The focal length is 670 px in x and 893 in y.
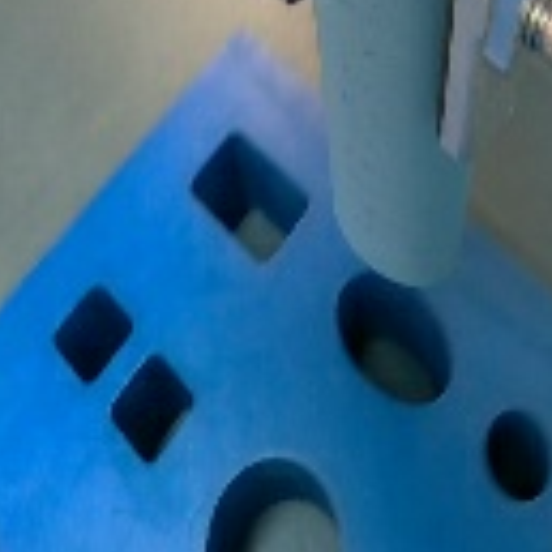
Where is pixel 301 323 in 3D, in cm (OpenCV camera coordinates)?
(0.9, 1.2, 23.8)

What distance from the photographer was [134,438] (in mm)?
255

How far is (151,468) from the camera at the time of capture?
22.9 cm

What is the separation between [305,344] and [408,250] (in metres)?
0.07

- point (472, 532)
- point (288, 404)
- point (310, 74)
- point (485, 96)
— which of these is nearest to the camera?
point (485, 96)

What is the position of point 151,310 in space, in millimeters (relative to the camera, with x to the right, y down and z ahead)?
(-44, 9, 247)

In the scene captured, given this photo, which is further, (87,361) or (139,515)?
(87,361)

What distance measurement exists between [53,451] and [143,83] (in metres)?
0.16

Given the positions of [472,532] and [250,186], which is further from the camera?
[250,186]

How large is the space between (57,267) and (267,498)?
100 mm

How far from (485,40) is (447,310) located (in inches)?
5.10

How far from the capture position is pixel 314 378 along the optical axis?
23.1 centimetres

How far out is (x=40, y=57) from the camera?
0.36 meters

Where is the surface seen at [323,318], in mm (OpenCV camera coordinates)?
(17, 11, 237)

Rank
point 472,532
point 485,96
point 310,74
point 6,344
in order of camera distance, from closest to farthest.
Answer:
point 485,96
point 472,532
point 6,344
point 310,74

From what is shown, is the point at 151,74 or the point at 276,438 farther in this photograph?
the point at 151,74

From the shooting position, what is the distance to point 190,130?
271mm

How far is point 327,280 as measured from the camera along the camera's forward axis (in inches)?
9.52

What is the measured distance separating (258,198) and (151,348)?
3.03 inches

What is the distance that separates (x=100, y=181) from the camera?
0.33 m

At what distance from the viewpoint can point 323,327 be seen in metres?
0.24

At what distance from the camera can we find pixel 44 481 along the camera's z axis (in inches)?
9.15

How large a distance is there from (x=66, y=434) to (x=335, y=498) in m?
0.09
